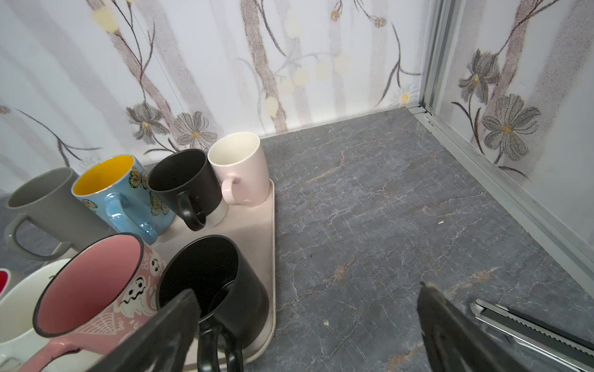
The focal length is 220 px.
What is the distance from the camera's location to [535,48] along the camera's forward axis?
29.5 cm

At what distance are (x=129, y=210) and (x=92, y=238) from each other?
123 millimetres

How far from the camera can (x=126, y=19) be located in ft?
1.376

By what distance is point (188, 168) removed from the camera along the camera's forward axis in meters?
0.371

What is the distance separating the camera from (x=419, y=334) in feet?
0.757

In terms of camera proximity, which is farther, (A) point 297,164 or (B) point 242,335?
(A) point 297,164

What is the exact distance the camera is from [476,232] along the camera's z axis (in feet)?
0.943

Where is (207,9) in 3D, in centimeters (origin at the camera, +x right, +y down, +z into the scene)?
(-17.0, -31.6, 42.0)

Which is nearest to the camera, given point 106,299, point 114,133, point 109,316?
point 109,316

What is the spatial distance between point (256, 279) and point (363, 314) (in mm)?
126

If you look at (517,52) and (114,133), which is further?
(114,133)

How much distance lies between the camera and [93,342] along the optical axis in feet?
0.629

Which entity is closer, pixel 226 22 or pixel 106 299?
pixel 106 299

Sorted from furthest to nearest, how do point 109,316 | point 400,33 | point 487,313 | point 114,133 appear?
point 114,133, point 400,33, point 487,313, point 109,316

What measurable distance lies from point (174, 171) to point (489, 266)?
1.483 ft

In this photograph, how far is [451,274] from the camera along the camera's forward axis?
260mm

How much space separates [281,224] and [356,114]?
0.341 metres

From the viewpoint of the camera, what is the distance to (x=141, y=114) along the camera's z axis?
532 millimetres

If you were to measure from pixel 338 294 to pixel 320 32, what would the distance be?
0.466 m

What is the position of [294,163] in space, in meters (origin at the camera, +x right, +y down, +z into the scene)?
(-0.004, -0.044, 0.455)

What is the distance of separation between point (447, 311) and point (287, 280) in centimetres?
24.0

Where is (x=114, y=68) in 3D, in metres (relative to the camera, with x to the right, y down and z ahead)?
(-0.379, -0.228, 0.469)

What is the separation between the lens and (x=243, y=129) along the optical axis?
1.894ft
